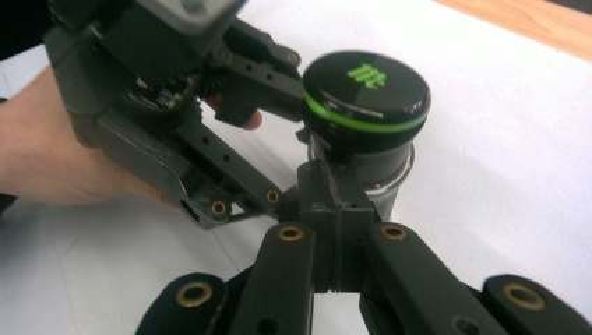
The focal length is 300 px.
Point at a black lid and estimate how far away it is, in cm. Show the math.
Pixel: (366, 92)
Opposite edges: (306, 101), (429, 101)
Span in the image = 429 - 306 = 123 px
Physical span ≈ 3.6 cm
Distance from the camera = focal length × physical span / span in the image = 300 × 3.6 / 123 = 8.8 cm
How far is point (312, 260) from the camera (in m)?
0.062
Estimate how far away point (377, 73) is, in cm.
9.4
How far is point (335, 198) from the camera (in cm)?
7.8
